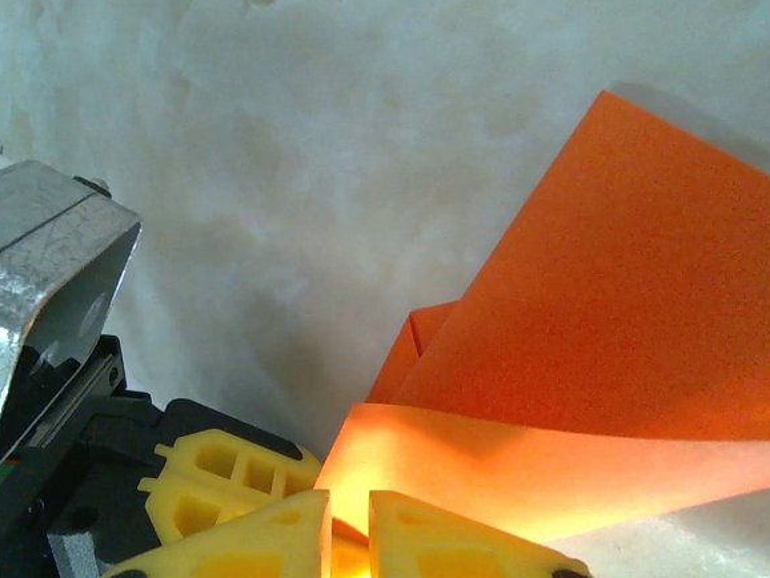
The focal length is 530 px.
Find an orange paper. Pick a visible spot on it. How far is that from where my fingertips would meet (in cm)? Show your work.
Where the fingertips would meet: at (351, 516), depth ~ 9.3 cm
Orange paper: at (616, 316), depth ~ 9.6 cm
Ahead = object depth - fingertip depth = 9.6 - 9.3 = 0.3 cm
Right of the fingertips ~ 4.9 cm
Down from the fingertips ~ -3.6 cm
Distance = sqrt(ahead**2 + right**2 + down**2) = sqrt(0.3**2 + 4.9**2 + (-3.6)**2) = 6.1 cm
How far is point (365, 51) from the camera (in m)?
0.128
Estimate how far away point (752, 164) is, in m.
0.086
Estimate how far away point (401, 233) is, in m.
0.129
